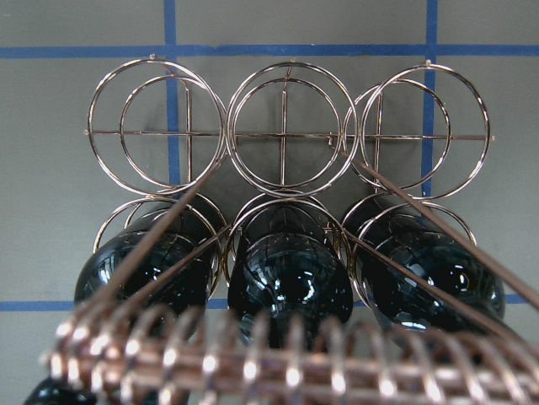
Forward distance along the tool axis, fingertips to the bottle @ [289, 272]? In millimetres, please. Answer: approximately 48 mm
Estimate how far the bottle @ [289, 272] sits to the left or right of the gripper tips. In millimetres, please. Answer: left: 3 mm
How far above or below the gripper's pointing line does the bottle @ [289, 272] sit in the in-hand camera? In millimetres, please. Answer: up: 18 mm
